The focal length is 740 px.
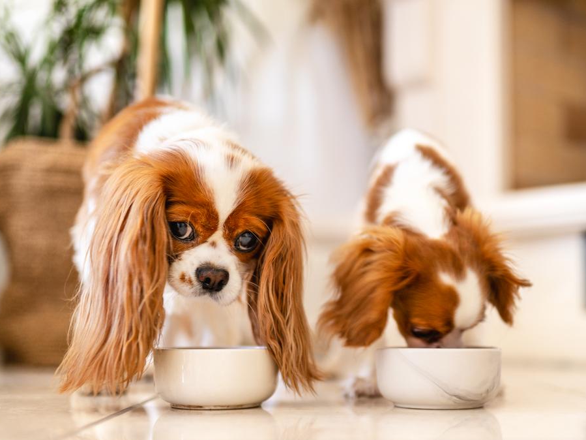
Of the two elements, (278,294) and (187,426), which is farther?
(278,294)

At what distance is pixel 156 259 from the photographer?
3.43ft

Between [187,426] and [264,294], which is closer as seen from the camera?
[187,426]

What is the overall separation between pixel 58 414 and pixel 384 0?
2.15 metres

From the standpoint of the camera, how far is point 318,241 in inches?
109

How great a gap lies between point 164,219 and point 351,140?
1.92 m

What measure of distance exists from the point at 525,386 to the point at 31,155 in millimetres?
1321

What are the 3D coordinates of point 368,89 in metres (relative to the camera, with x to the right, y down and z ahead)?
(0.29, -0.50, 2.82)

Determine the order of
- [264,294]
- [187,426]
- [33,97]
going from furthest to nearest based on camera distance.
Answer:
[33,97]
[264,294]
[187,426]

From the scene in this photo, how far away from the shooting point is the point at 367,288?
120cm

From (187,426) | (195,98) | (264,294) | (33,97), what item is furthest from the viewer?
(195,98)

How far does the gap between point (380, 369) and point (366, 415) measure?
3.6 inches

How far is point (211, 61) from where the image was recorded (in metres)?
2.35

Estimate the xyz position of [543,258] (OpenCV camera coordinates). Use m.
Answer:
(0.76, 0.12, 2.24)

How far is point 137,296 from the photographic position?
102 centimetres

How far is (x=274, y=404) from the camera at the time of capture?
46.2 inches

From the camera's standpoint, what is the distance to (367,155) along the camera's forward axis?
296cm

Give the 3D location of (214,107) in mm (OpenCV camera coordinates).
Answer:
(-254, -362, 2401)

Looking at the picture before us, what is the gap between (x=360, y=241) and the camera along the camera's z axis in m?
1.29

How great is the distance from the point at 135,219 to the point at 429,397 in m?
0.49

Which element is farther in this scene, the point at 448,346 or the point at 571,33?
the point at 571,33

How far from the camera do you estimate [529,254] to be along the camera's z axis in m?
2.27

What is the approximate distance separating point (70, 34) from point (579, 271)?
1.64 meters
